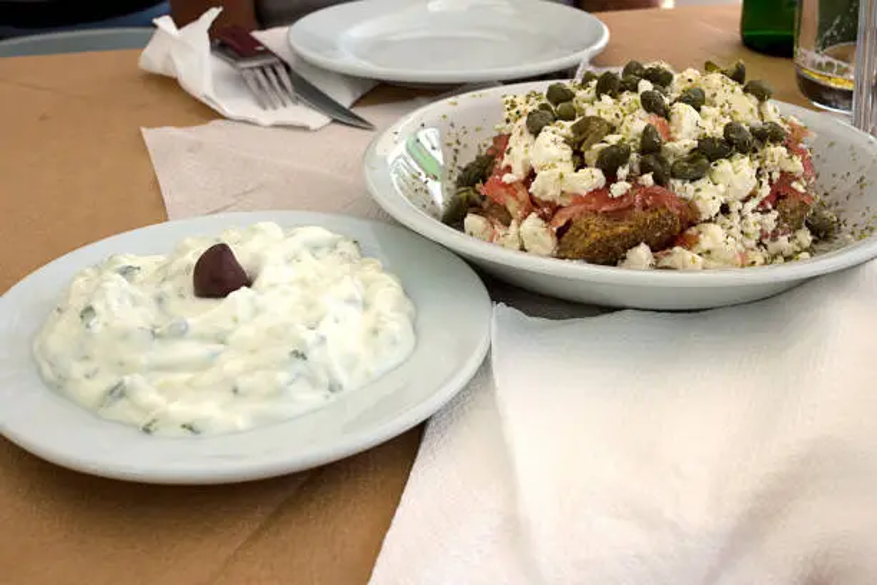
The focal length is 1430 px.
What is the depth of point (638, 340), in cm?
64.6
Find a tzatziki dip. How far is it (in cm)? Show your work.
Position in the image: (225, 337)
Edges: (36, 357), (411, 308)
Size in pixels = sqrt((411 - 36)^2 + (357 - 308)^2) = 378 px
Real size ≈ 15.8 cm
Distance from the camera = focal length * real size / size in pixels = 1430 * 15.8 / 378 = 59.8 cm
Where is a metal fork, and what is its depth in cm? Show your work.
Position in the image: (257, 68)
Edges: (221, 29), (290, 105)
Size in pixels = sqrt((290 - 221)^2 + (105 - 29)^2) = 103 px
Real size ≈ 7.2 cm
Distance from the camera = focal length * real size / size in pixels = 1430 * 7.2 / 103 = 100.0 cm
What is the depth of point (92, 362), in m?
0.594
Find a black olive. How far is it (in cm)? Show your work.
Position in the image: (218, 273)
Edges: (194, 286), (238, 263)
Size in pixels = sqrt((238 - 194)^2 + (286 - 263)^2) = 50 px
Real size ≈ 2.1 cm
Distance from the camera = focal length * real size / size in pixels = 1430 * 2.1 / 50 = 60.1 cm
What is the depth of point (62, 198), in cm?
82.6
